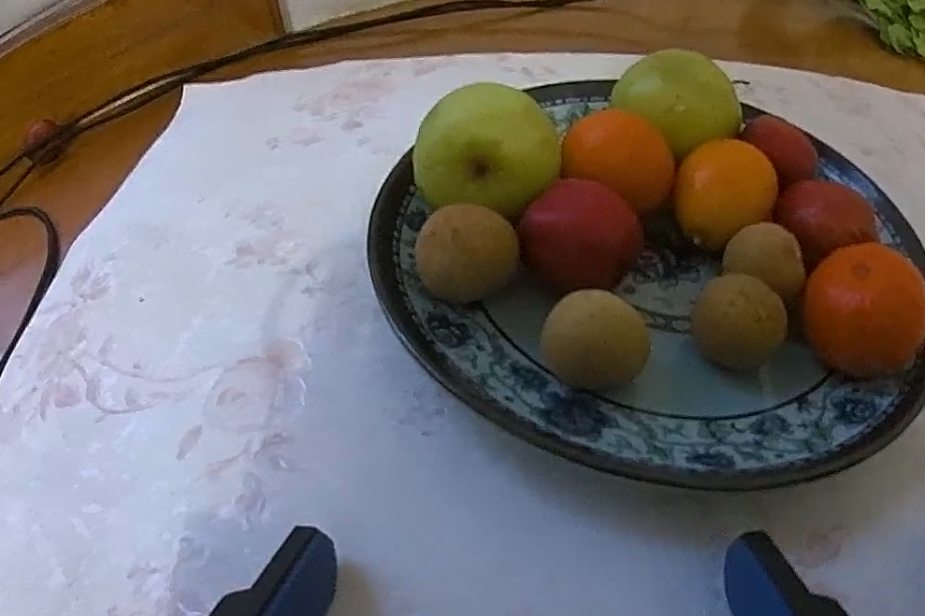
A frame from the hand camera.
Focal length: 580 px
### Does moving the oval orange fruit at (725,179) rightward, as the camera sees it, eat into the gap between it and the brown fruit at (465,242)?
no

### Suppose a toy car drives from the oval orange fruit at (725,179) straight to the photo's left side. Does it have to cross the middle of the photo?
yes

